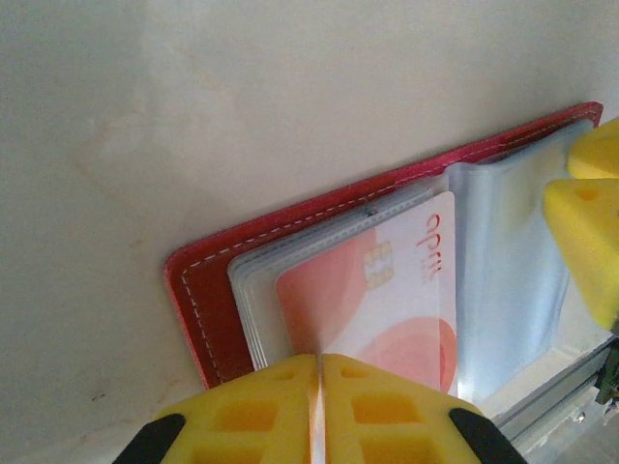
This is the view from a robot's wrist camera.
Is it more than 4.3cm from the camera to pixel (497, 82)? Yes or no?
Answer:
Yes
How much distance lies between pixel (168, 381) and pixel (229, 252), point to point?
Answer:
3.3cm
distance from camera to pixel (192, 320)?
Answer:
7.8cm
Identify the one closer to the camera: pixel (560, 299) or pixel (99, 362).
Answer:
Pixel (99, 362)
